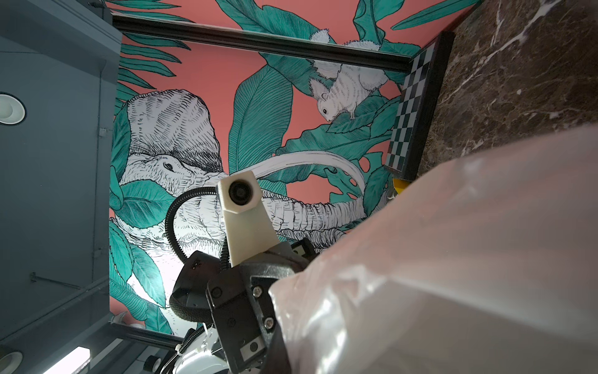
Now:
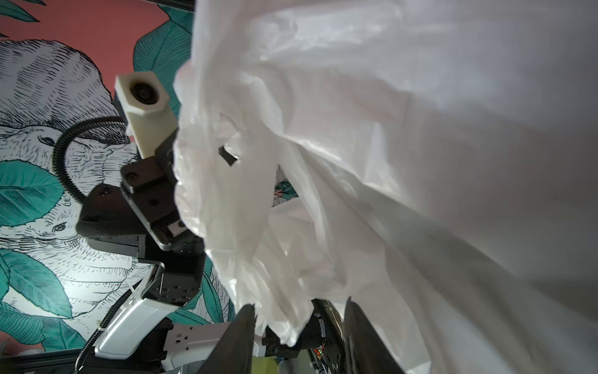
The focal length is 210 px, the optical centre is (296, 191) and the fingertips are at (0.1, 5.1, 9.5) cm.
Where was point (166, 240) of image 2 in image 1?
[236, 366]
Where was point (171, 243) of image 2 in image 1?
[240, 369]
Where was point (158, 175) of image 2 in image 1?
[239, 292]
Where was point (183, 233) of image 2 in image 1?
[253, 357]
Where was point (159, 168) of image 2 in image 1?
[241, 284]
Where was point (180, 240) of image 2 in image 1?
[250, 365]
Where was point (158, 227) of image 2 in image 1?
[231, 352]
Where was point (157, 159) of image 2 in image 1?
[241, 273]
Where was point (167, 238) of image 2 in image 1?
[236, 364]
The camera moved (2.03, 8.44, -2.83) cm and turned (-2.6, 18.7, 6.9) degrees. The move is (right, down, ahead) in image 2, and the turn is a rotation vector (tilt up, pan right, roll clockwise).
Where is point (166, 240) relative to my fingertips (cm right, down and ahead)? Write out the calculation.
Same point in image 1: (236, 366)
Lens distortion: small
Without the rotation = (236, 366) rotated by (2.6, -18.7, -6.9) degrees = (181, 384)
Disparity in y = 384 - 240 = 144 px
Pixels from centre = 384 - 191 = 193 px
Depth = (focal length * move down - pixels from centre * move ahead) / disparity = (210 * 8.44 - 193 * (-2.83)) / 144 = (1772.4 - (-546.19)) / 144 = 2318.59 / 144 = 16.1 cm
Right of the camera ≈ -10.0 cm
Down from the camera ≈ 3.5 cm
From the fingertips = (right, down, depth) - fingertips = (-10.0, 3.5, 16.1) - (0.1, 5.1, 9.5) = (-10.1, -1.6, 6.6) cm
Between the fingers? no
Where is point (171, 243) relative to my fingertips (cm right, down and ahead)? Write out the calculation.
Same point in image 1: (240, 369)
Lens distortion: small
Without the rotation = (240, 369) rotated by (2.6, -18.7, -6.9) degrees = (186, 386)
Disparity in y = 386 - 243 = 143 px
Pixels from centre = 386 - 191 = 195 px
Depth = (focal length * move down - pixels from centre * move ahead) / disparity = (210 * 8.44 - 195 * (-2.83)) / 143 = (1772.4 - (-551.85)) / 143 = 2324.25 / 143 = 16.3 cm
Right of the camera ≈ -9.8 cm
Down from the camera ≈ 3.7 cm
From the fingertips = (right, down, depth) - fingertips = (-9.8, 3.7, 16.3) - (0.1, 5.1, 9.5) = (-9.9, -1.4, 6.8) cm
Between the fingers? no
